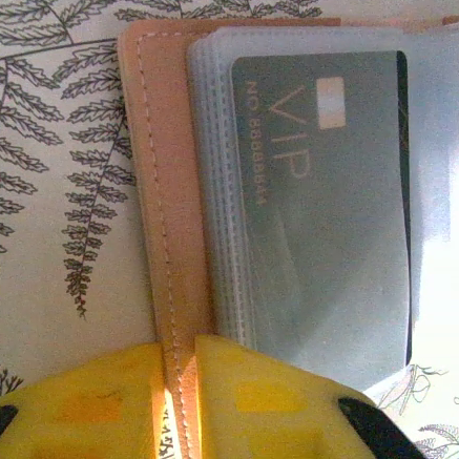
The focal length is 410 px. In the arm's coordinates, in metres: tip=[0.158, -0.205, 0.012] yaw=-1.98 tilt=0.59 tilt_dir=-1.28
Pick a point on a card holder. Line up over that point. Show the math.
Card holder: pixel (165, 165)
Going straight down, the gripper lands at: (176, 357)
Offset right in the image ≈ -0.004 m
Offset up in the image ≈ 0.043 m
Image right, in the arm's axes = (cos(yaw), sin(yaw)) = (cos(-1.98), sin(-1.98)) = (-0.398, -0.917)
Image up, in the arm's axes = (-sin(yaw), cos(yaw)) = (0.917, -0.398)
Move = offset right · image right + offset up · image up = -0.004 · (-0.398, -0.917) + 0.043 · (0.917, -0.398) = (0.041, -0.013) m
Target = tip + move = (0.158, -0.205) + (0.041, -0.013) = (0.199, -0.218) m
Length of the move = √(0.041² + (-0.013)²) = 0.043 m
Lined up before the move (within 0.02 m)? 0.043 ≥ 0.02, so no
